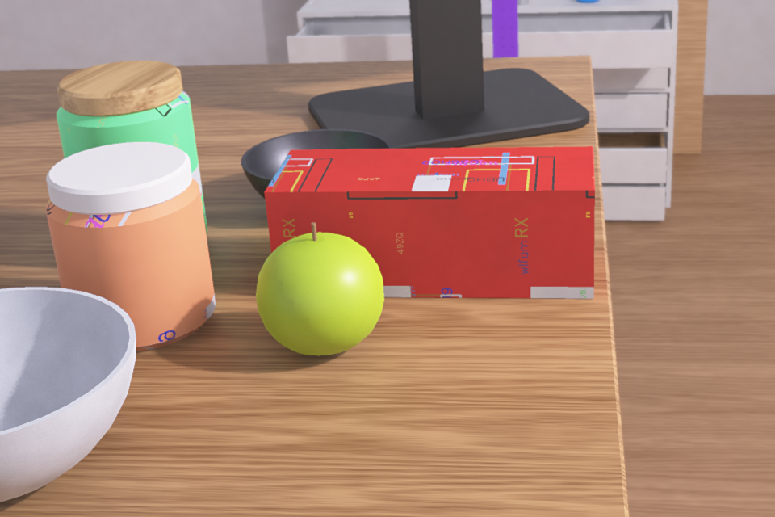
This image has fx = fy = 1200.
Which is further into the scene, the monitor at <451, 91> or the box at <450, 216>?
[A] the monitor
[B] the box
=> [A]
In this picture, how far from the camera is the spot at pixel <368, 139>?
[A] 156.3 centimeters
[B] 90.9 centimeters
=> [B]
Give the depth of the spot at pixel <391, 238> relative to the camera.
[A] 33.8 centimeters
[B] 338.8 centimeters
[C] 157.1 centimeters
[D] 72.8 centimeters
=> [D]
